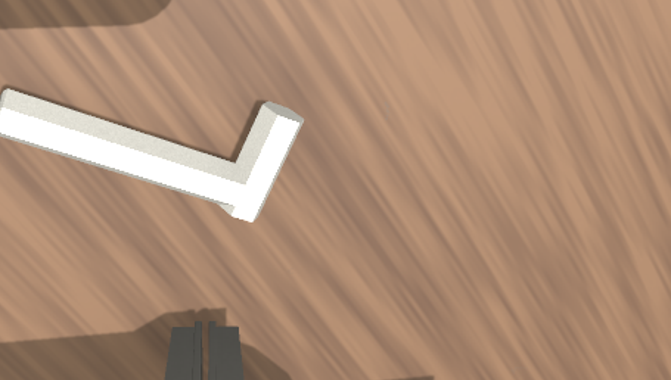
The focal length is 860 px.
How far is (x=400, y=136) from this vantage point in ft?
0.438

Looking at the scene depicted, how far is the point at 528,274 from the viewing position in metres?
0.153

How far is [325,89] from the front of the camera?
0.126 meters

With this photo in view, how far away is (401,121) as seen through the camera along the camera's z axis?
13.2 cm

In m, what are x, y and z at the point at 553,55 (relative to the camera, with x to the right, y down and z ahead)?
(0.033, -0.021, 0.135)

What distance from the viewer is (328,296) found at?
5.62 inches

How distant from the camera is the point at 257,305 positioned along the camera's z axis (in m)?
0.139

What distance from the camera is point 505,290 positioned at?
6.02 inches

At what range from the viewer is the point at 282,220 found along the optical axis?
134mm

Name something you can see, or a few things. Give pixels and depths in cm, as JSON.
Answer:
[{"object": "hex key", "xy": [157, 153], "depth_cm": 11.7}]
